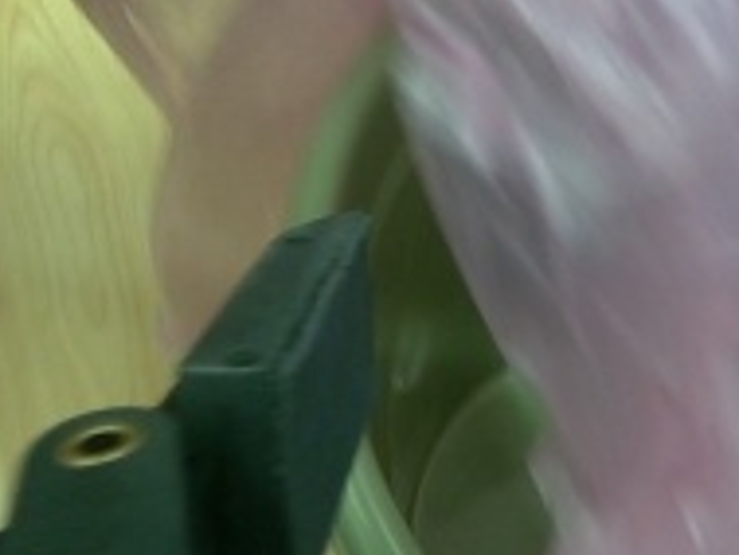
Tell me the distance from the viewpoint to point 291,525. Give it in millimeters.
76 mm
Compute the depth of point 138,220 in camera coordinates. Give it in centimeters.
39.5 cm
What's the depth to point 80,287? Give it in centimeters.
37.8 cm
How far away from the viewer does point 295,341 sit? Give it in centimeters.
7.8 cm
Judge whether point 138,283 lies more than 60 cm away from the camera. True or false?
false
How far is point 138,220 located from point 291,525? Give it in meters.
0.335 m
